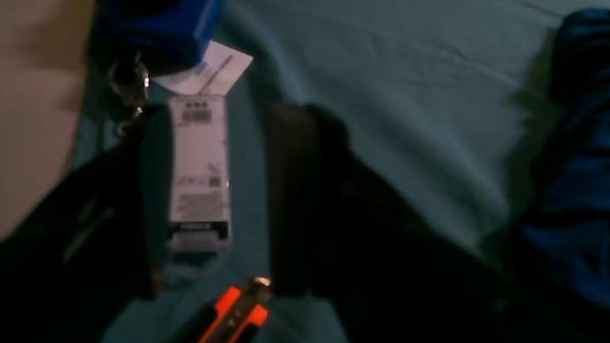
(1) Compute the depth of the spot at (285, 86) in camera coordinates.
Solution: About 387 mm from the camera.
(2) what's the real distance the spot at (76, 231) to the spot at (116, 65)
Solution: I'd say 324 mm.
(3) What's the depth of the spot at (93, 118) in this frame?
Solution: Close to 342 mm.
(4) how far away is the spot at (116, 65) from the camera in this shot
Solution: The camera is 355 mm from the spot at (116, 65).
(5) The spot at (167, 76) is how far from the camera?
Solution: 379 mm, roughly.
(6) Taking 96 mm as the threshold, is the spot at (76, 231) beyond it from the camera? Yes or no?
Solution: no
